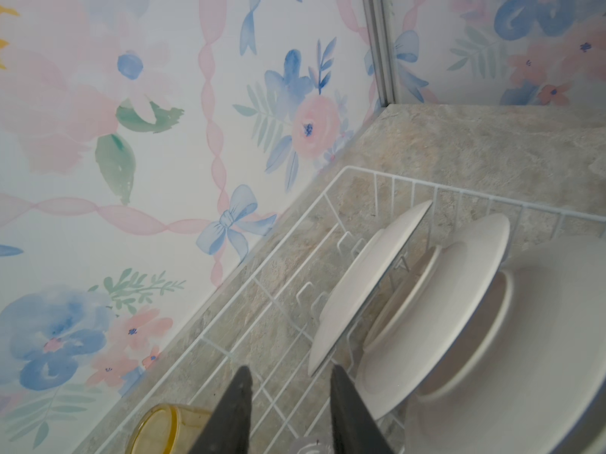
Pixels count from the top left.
Give an estimate of the distance between point (x=505, y=341) and the rearmost plate seen at (x=365, y=283).
Looks like 83 mm.

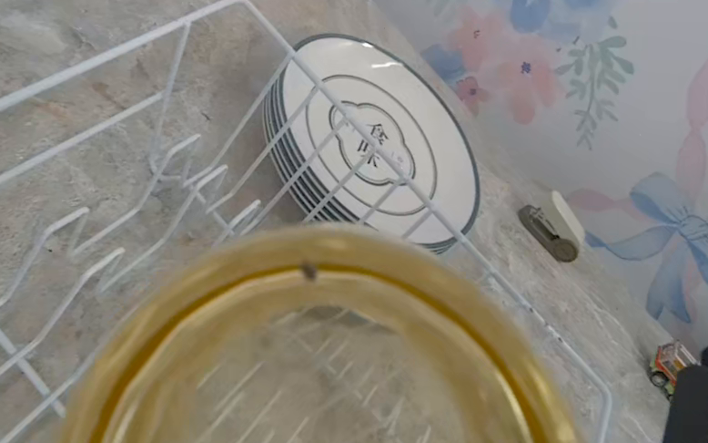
Give an estimate of the distance between point (x=567, y=250) and point (x=455, y=28).
Looks like 268 mm.

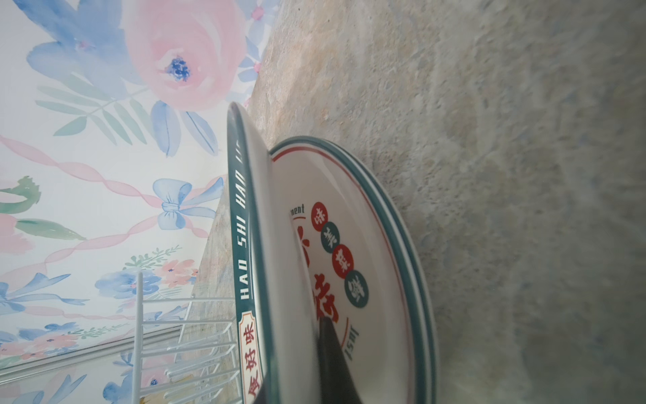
Give an estimate of the distance between point (x=499, y=112) and point (x=143, y=14).
Looks like 329 mm.

